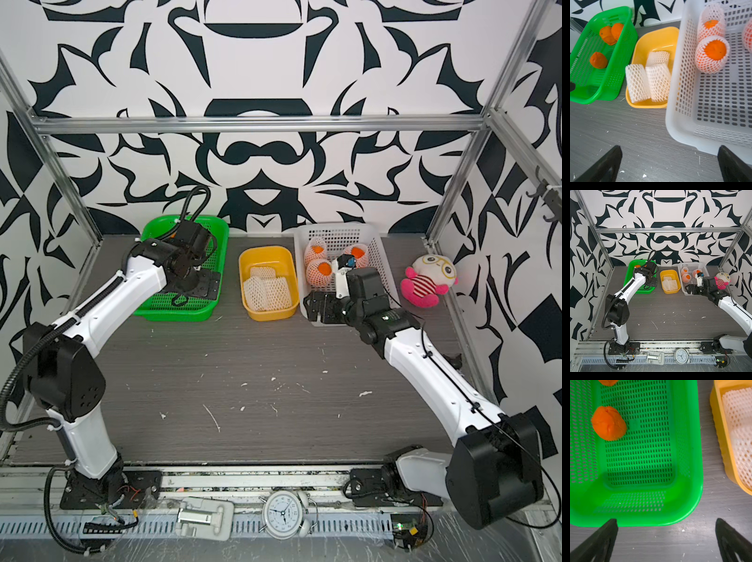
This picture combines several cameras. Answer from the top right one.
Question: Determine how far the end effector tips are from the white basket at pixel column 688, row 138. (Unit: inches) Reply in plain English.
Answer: The straight-line distance between the gripper tips and the white basket at pixel column 688, row 138 is 3.3 in.

